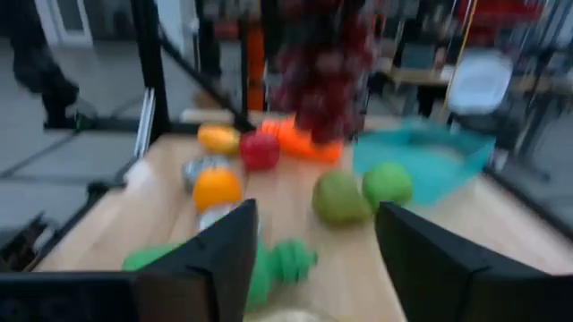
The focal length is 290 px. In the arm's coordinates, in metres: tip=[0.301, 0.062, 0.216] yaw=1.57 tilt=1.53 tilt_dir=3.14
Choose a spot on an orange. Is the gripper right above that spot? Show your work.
Orange: pixel (218, 190)
Going straight down, the gripper lands: below the image
Error right in the image ≈ -0.108 m
Error up in the image ≈ 0.267 m
Image right, in the arm's axes = (cos(yaw), sin(yaw)) = (cos(1.57), sin(1.57)) = (0.001, 1.000)
Image up, in the arm's axes = (-sin(yaw), cos(yaw)) = (-1.000, 0.001)
Move = error right × image right + error up × image up = -0.108 × (0.001, 1.000) + 0.267 × (-1.000, 0.001) = (-0.267, -0.108) m
Goal = tip + move = (0.301, 0.062) + (-0.267, -0.108) = (0.034, -0.046) m
Distance to move = √((-0.267)² + (-0.108)²) = 0.288 m
Lined up (within 0.02 m)? 0.288 ≥ 0.02, so no
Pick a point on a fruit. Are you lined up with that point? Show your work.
Fruit: pixel (341, 207)
Going straight down, the gripper lands: below the image
Error right in the image ≈ 0.064 m
Error up in the image ≈ 0.244 m
Image right, in the arm's axes = (cos(yaw), sin(yaw)) = (cos(1.57), sin(1.57)) = (0.001, 1.000)
Image up, in the arm's axes = (-sin(yaw), cos(yaw)) = (-1.000, 0.001)
Move = error right × image right + error up × image up = 0.064 × (0.001, 1.000) + 0.244 × (-1.000, 0.001) = (-0.244, 0.064) m
Goal = tip + move = (0.301, 0.062) + (-0.244, 0.064) = (0.057, 0.126) m
Distance to move = √((-0.244)² + 0.064²) = 0.252 m
Lined up (within 0.02 m)? 0.252 ≥ 0.02, so no
